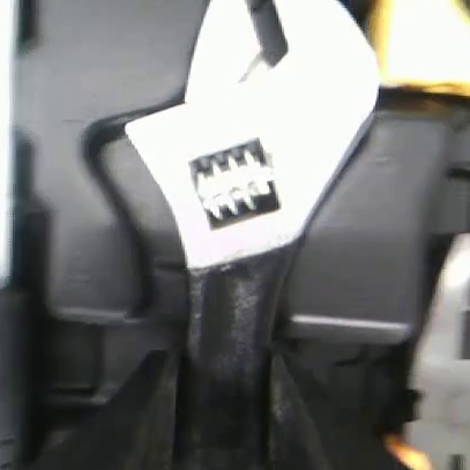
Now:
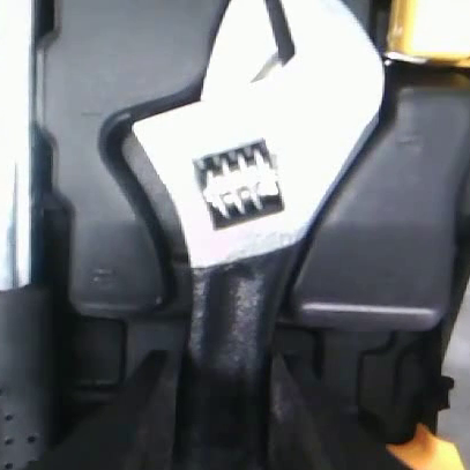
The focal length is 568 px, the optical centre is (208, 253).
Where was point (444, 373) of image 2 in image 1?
[414, 386]
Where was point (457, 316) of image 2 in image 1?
[428, 332]
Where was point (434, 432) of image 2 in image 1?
[406, 442]
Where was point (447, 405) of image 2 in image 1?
[417, 417]
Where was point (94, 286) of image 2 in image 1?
[72, 291]
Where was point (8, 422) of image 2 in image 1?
out of view
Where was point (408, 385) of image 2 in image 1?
[377, 396]
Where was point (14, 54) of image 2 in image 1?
out of view
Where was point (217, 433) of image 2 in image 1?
moved
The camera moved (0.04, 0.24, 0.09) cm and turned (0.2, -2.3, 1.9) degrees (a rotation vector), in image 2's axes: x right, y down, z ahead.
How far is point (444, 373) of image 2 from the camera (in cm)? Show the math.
Match in image 1: (414, 386)
Lens distortion: small
Corrected for the turn = (414, 386) rotated by (-0.2, 2.3, -1.9) degrees = (445, 383)
Disparity in y = 383 - 373 = 10 px
Pixels from centre = 383 - 253 = 130 px
Depth = (focal length * move down - pixels from centre * move ahead) / disparity = (568 * 0.24 - 130 * 0.09) / 10 = (136.32 - 11.7) / 10 = 124.62 / 10 = 12.5 cm
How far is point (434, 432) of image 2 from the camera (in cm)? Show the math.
Match in image 1: (406, 442)
Lens distortion: small
Corrected for the turn = (406, 442) rotated by (-0.2, 2.3, -1.9) degrees = (439, 440)
Disparity in y = 440 - 432 = 8 px, too small to triangulate
Estimated depth ≈ 12.7 cm
